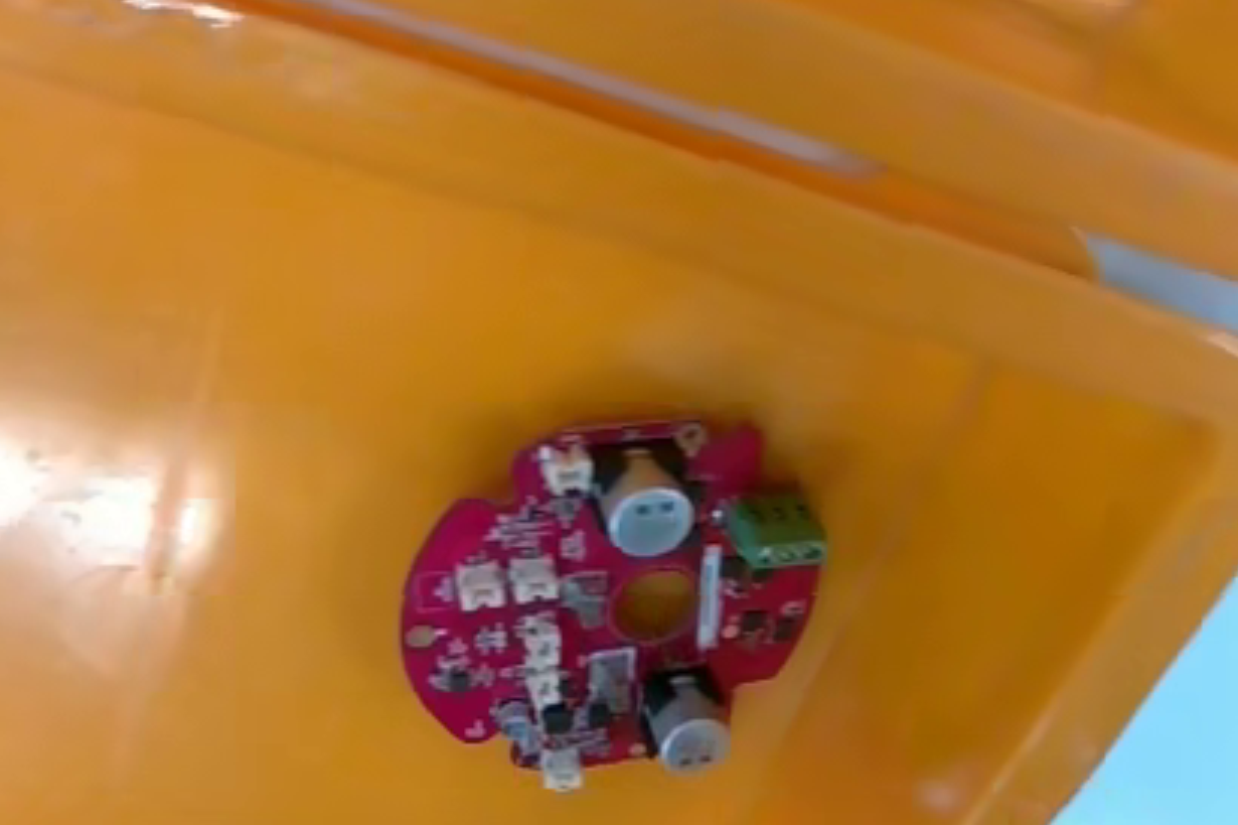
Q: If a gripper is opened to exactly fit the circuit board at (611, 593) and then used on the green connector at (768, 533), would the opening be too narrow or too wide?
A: Too wide.
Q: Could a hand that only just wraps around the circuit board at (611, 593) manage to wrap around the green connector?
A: Yes.
